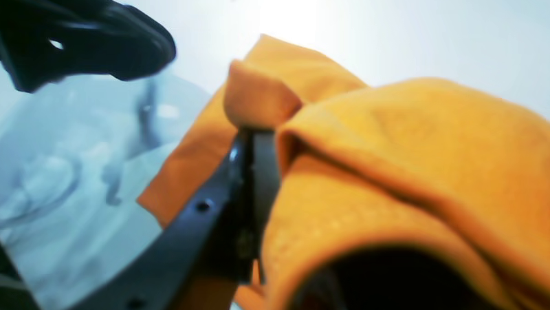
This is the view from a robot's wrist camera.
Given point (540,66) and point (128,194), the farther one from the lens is point (128,194).
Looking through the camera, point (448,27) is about 0.266 metres away.
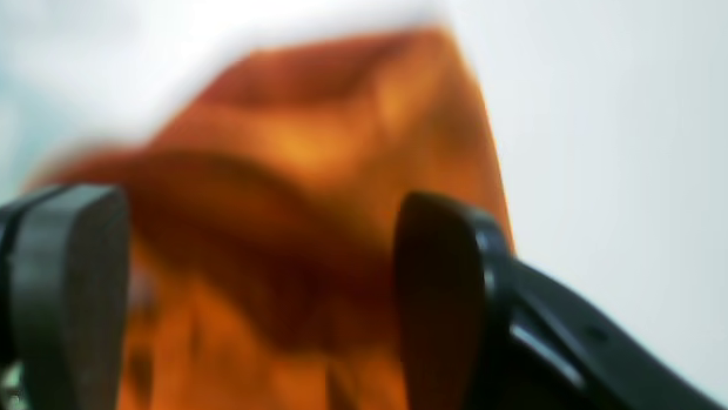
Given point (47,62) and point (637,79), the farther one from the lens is point (637,79).
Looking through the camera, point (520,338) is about 0.082 metres away.
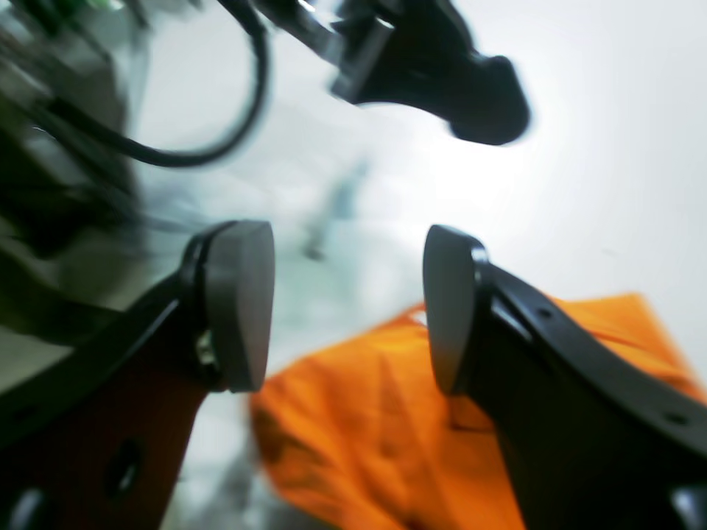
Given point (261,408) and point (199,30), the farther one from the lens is point (199,30).
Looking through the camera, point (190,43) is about 0.378 metres away.
